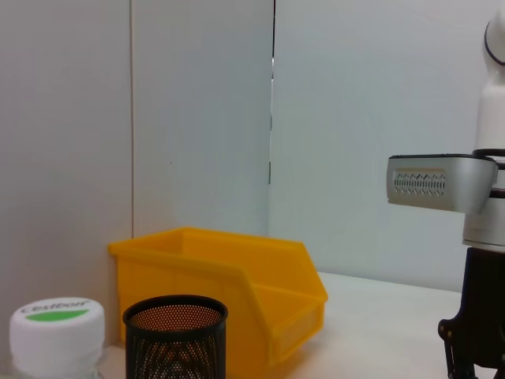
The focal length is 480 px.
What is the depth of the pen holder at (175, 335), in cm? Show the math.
True size: about 7.4 cm
Opposite edges: (126, 336), (225, 336)
Size in the image = 225 - 126 = 99 px
Depth = focal length * true size / size in the image = 480 * 7.4 / 99 = 35.9 cm
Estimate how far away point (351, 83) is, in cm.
84.4
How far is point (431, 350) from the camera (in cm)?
56.8
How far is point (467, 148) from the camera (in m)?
0.781
